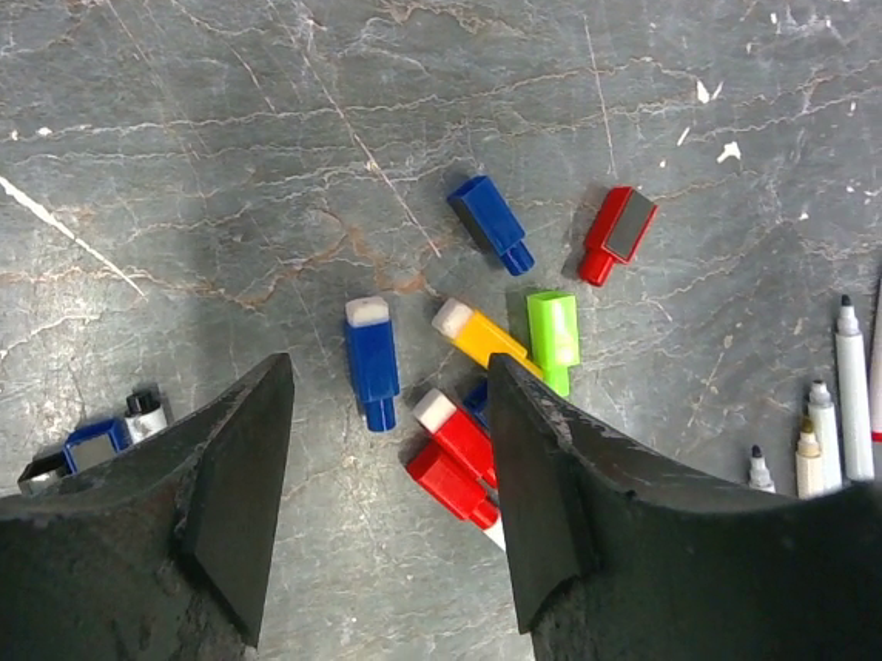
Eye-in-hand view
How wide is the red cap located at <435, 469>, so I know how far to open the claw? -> approx. 1.3 centimetres
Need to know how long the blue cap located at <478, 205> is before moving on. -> approx. 3.5 centimetres
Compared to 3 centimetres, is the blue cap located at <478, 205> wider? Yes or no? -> no
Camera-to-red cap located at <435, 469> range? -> approx. 18.9 centimetres
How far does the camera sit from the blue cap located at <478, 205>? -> approx. 18.2 centimetres
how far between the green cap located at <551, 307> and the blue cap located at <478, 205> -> approx. 4.2 centimetres
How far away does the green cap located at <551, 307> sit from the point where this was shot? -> approx. 19.4 centimetres
